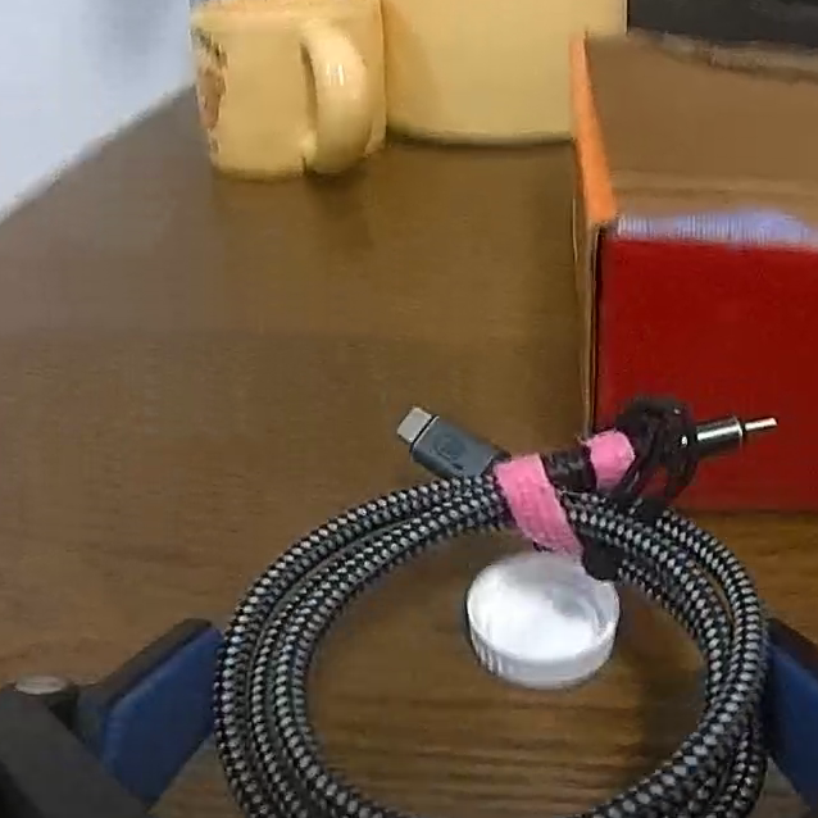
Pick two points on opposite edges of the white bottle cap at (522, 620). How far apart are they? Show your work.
Actual size ≈ 3.0 cm
Edges: (467, 620), (617, 620)
Apparent size = 617 - 467 = 150 px
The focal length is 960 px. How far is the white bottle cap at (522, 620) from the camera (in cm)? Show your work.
Depth = focal length · actual size / apparent size = 960 · 3.0 / 150 = 19.2 cm
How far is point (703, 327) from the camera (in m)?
0.196
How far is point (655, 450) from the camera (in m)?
0.166
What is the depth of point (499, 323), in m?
0.316
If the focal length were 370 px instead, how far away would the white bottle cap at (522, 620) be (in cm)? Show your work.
Depth = focal length · actual size / apparent size = 370 · 3.0 / 150 = 7.4 cm
